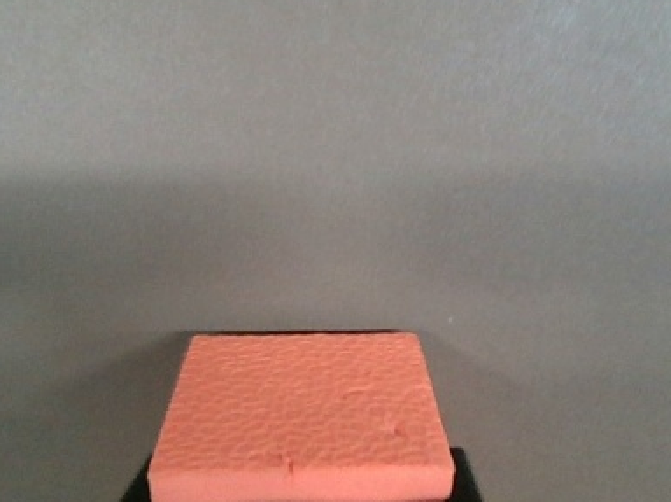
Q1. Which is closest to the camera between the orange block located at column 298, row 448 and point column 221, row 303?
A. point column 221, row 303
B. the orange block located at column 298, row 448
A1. B

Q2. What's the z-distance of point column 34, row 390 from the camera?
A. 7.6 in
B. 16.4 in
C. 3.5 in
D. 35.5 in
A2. A

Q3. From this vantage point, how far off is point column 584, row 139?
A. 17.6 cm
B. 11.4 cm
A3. A

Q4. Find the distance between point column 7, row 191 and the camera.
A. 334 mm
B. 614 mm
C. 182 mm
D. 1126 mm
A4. C

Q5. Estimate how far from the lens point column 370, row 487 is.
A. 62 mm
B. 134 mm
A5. B

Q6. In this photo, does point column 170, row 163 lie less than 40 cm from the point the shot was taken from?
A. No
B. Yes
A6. B

